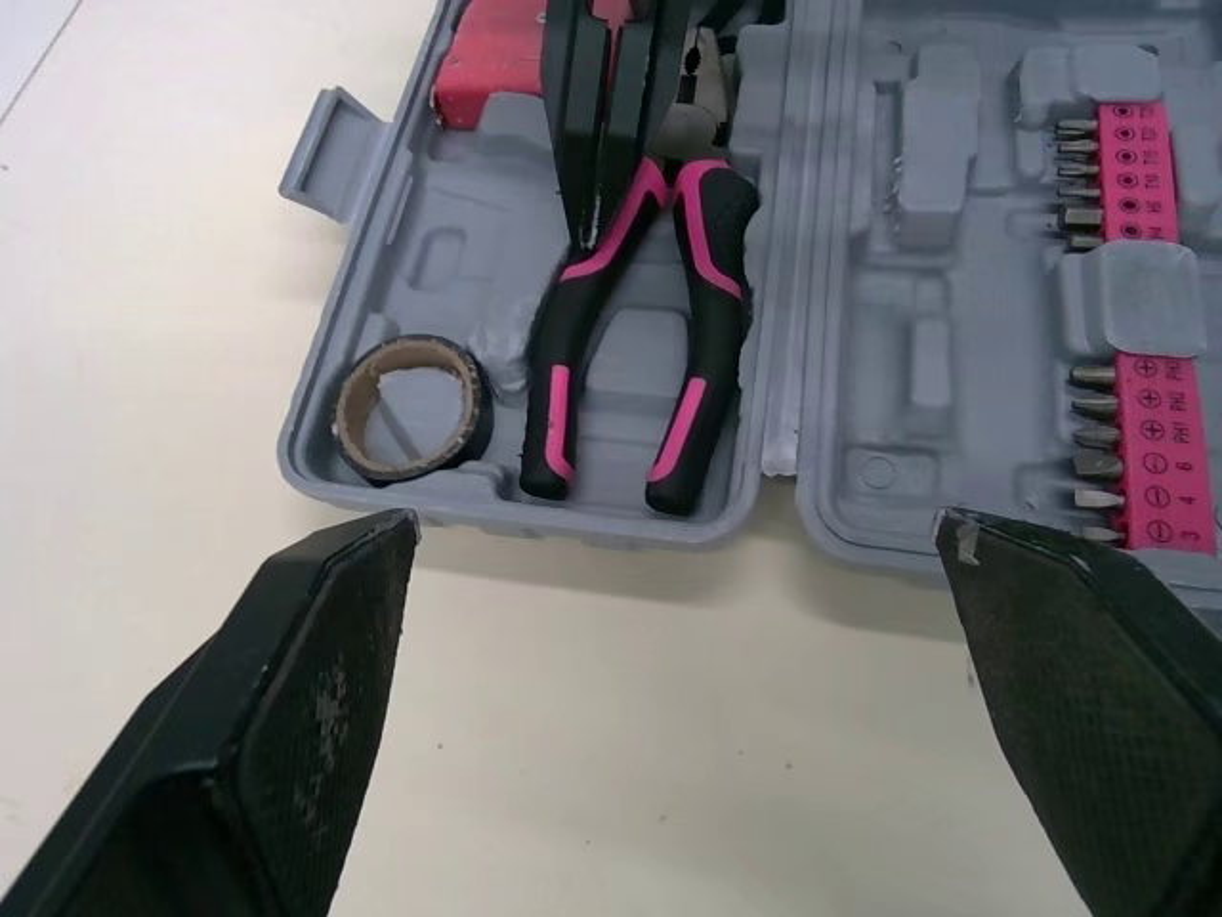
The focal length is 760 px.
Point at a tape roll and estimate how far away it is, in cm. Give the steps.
Location: (413, 352)
Endpoints: (334, 429), (485, 383)
Apparent span = sqrt((485 - 334)^2 + (429 - 383)^2) = 158 px
Actual span ≈ 4.1 cm
Depth = focal length * actual span / apparent span = 760 * 4.1 / 158 = 19.7 cm
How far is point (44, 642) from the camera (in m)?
0.20
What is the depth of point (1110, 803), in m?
0.07
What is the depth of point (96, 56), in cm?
29.7
